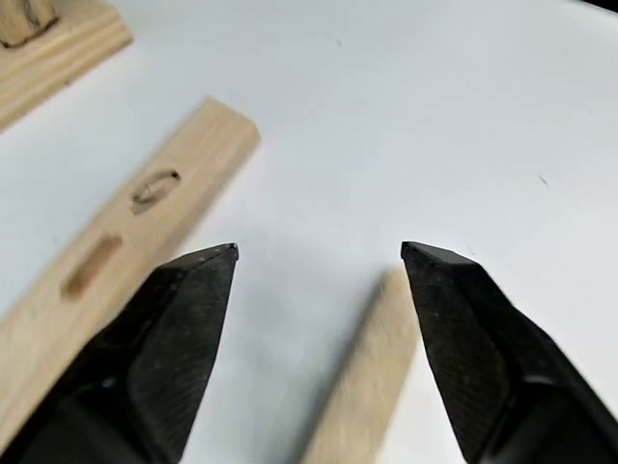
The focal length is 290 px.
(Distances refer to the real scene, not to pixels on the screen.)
distance between the point at column 33, row 300 and the point at column 134, row 275: 44 mm
deeper of the point at column 457, row 399 and the point at column 134, row 275: the point at column 134, row 275
closer one (the point at column 84, row 284, the point at column 50, row 94): the point at column 84, row 284
the point at column 50, row 94 to the point at column 192, row 142 straight line: 126 mm
